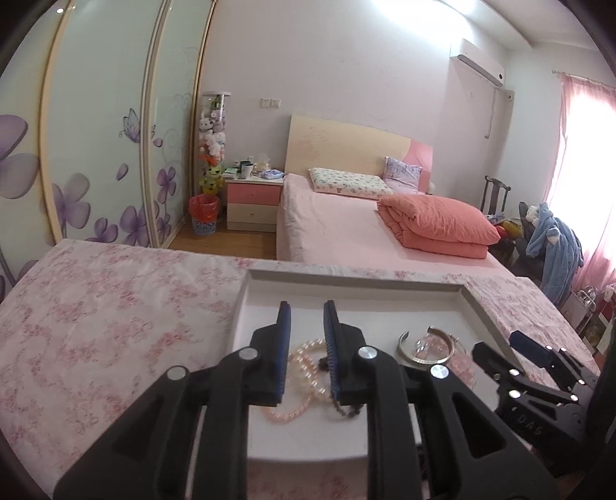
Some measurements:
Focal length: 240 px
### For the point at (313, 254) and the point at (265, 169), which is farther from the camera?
the point at (265, 169)

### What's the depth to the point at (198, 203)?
1.82 m

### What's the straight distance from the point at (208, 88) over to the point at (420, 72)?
2.09 m

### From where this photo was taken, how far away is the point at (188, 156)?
1.81 m

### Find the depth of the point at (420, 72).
1.70 m

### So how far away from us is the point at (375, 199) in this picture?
1.81 m

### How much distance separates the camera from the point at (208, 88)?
1.61 m

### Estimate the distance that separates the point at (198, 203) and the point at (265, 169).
0.65 m

